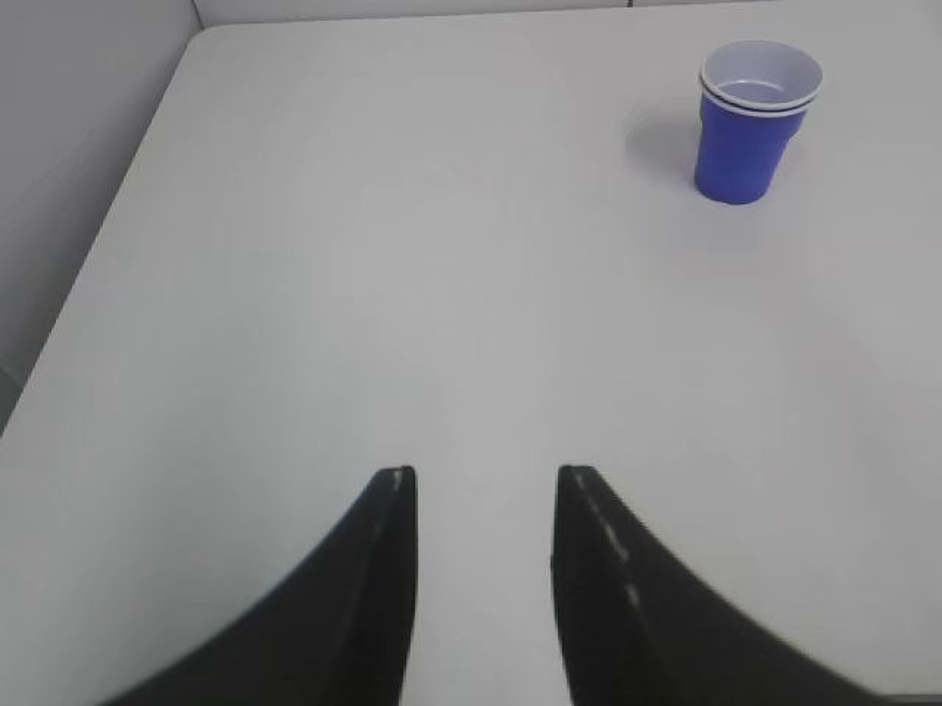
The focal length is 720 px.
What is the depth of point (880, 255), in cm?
46.2
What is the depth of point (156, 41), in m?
0.623
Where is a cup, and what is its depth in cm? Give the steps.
Location: (760, 84)
Opposite edges: (702, 96), (788, 141)
Size in the image = sqrt((788 - 702)**2 + (141 - 96)**2) = 97 px
Real size ~ 6.0 cm
Distance from the camera = focal length * real size / size in the image = 720 * 6.0 / 97 = 44.5 cm
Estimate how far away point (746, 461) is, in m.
0.378
